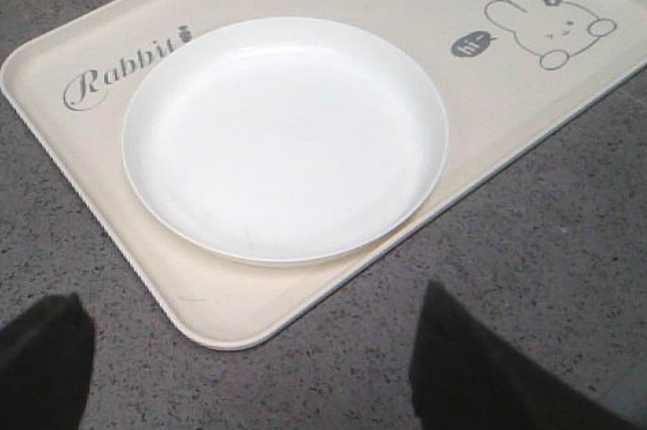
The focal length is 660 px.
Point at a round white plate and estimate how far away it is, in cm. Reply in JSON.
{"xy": [286, 138], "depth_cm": 39.2}
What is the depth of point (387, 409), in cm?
29.9
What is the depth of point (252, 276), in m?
0.340
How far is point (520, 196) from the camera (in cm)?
36.1
